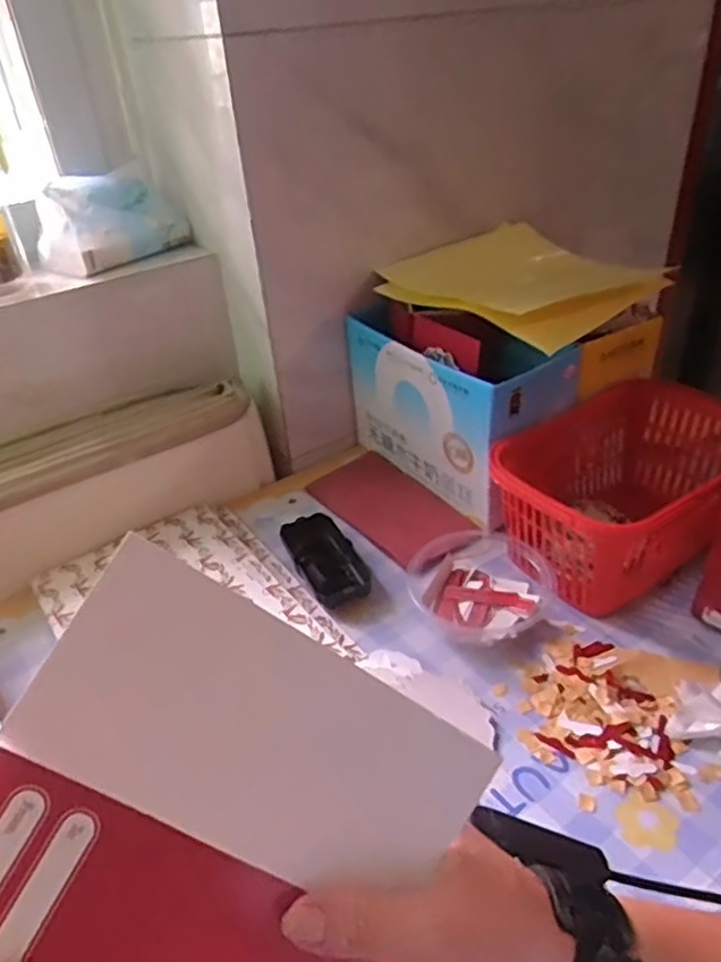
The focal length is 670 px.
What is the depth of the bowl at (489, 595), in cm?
56.6
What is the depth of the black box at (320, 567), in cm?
61.3
